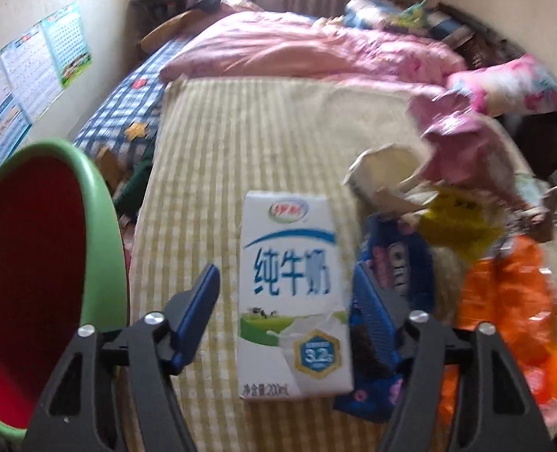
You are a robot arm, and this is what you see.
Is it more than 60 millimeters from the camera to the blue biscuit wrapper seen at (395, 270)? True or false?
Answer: True.
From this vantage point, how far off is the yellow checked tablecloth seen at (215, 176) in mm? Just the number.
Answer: 187
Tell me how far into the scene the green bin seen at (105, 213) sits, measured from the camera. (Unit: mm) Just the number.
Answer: 120
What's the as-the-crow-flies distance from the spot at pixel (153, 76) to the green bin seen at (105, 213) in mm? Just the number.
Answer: 1078
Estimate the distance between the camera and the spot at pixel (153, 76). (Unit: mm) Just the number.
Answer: 860
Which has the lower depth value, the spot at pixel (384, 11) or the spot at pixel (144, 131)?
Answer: spot at pixel (144, 131)
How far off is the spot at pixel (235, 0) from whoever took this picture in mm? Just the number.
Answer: 1092
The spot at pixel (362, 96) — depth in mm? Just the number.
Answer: 268
